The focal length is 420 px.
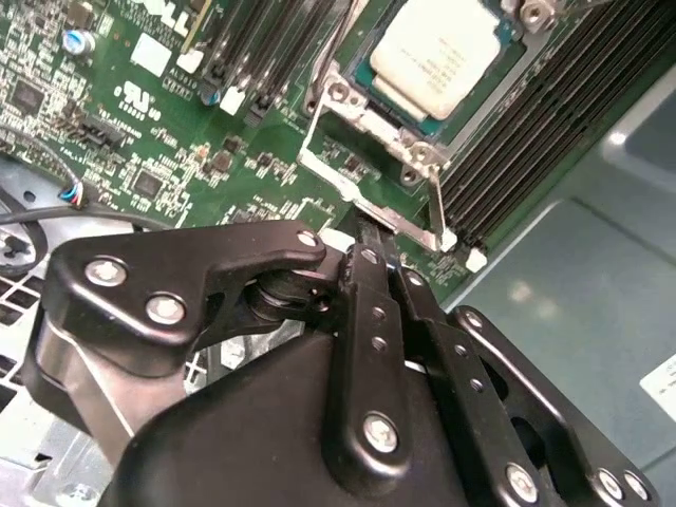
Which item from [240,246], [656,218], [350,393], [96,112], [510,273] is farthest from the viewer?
[510,273]

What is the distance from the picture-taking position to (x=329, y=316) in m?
0.104

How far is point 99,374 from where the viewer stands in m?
0.064

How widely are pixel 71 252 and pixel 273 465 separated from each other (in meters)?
0.047

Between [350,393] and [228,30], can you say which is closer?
[350,393]

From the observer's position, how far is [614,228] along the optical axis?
0.556 ft

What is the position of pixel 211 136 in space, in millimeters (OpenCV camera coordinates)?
(-57, -53, 191)

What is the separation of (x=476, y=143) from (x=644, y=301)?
96 millimetres

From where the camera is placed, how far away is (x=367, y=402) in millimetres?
66

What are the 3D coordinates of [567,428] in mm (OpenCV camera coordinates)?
(51, 39, 91)

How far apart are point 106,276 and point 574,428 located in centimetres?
9.9

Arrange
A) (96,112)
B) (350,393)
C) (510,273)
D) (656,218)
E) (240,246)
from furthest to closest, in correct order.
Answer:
(510,273), (96,112), (656,218), (240,246), (350,393)

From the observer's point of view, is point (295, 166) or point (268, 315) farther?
point (295, 166)

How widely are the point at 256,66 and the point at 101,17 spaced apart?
64 millimetres

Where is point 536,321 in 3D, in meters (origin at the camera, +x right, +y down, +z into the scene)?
(0.086, 0.030, 0.180)

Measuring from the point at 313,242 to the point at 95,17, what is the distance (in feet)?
0.452

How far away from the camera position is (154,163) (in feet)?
0.641

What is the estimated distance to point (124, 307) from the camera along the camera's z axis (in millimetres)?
65

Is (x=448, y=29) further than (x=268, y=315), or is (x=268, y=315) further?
(x=448, y=29)

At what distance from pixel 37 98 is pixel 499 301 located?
23.0 centimetres

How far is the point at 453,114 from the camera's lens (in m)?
0.187

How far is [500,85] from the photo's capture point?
0.184 m

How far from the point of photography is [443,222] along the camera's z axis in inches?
7.79
